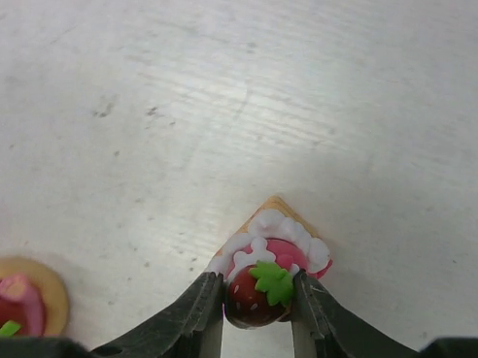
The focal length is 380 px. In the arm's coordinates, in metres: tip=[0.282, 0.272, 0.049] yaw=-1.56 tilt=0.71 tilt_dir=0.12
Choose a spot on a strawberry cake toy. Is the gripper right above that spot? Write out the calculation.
Strawberry cake toy: at (276, 245)
Going straight down, the gripper lands at: (252, 264)
Error right in the picture ≈ 0.009 m
Error up in the picture ≈ 0.007 m
Picture right, in the arm's axes = (cos(yaw), sin(yaw)) = (cos(-1.56), sin(-1.56)) = (0.011, -1.000)
Picture up, in the arm's axes = (-sin(yaw), cos(yaw)) = (1.000, 0.011)
Move = error right * picture right + error up * picture up = 0.009 * (0.011, -1.000) + 0.007 * (1.000, 0.011) = (0.007, -0.009) m
New position = tip + move = (0.282, 0.272) + (0.007, -0.009) = (0.289, 0.263) m
Distance to move = sqrt(0.007^2 + (-0.009)^2) = 0.011 m
Lined up (within 0.02 m)? 0.011 < 0.02, so yes
